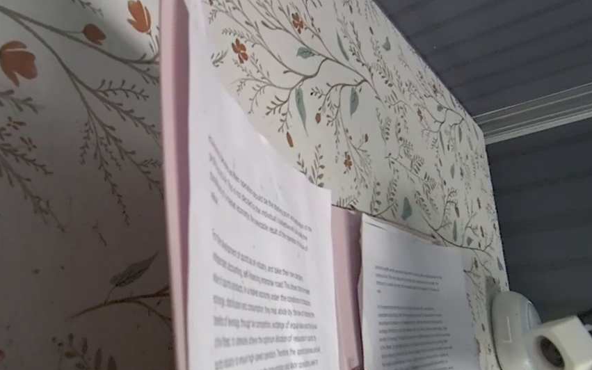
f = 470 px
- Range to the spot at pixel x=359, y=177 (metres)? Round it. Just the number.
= 0.40
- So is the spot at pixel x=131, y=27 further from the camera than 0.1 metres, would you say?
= yes
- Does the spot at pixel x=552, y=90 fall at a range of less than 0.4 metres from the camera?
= no
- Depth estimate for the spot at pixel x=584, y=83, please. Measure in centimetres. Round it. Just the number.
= 84
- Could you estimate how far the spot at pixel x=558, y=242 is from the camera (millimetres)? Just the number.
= 842
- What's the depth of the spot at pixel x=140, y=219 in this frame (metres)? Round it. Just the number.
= 0.19
